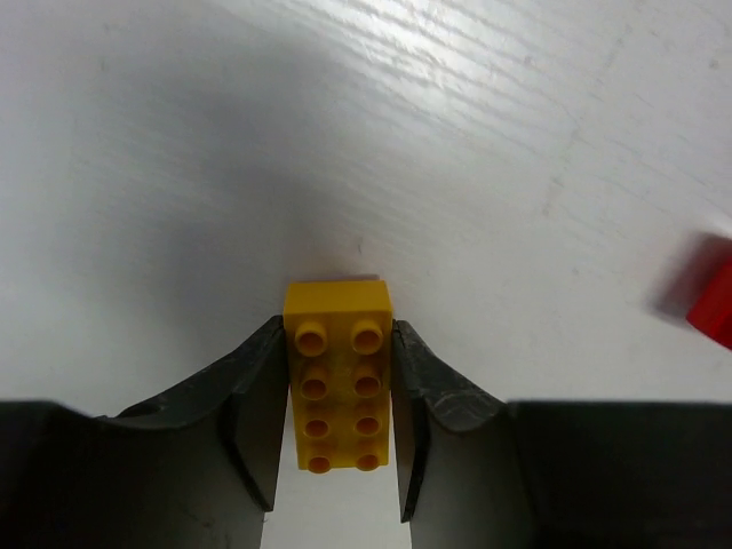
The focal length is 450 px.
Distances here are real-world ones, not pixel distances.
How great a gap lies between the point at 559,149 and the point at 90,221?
0.14 metres

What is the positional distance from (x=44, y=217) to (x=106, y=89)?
0.138 ft

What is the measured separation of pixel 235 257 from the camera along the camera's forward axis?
0.461 feet

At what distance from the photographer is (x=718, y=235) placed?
0.16 metres

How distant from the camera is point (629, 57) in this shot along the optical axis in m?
0.13

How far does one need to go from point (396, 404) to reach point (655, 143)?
0.380 feet

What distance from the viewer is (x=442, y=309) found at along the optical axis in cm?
15.9

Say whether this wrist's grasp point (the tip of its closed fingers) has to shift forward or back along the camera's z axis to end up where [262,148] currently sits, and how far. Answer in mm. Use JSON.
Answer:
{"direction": "back", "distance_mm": 22}

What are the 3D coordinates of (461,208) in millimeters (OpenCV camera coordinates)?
(33, -22, 143)

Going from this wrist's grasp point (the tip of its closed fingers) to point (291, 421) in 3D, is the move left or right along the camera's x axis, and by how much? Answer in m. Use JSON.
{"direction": "left", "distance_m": 0.020}

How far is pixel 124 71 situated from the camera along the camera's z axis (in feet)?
0.38

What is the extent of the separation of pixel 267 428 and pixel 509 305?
0.320ft

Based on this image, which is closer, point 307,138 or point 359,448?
point 307,138

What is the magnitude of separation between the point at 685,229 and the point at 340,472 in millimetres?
161

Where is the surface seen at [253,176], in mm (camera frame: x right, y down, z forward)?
(-30, -30, 130)

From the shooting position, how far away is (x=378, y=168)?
134 mm

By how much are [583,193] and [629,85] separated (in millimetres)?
34

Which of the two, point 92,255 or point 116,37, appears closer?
point 116,37

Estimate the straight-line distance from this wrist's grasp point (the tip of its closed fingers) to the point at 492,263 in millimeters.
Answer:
56

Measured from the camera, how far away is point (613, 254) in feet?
0.52

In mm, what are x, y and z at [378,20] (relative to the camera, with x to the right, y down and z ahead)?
(5, -68, 117)

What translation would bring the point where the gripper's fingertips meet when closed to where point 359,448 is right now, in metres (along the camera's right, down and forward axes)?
(0.006, 0.040, 0.001)

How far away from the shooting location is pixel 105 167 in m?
0.12

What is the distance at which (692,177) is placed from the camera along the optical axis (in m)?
0.15

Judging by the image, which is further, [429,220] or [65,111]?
[429,220]
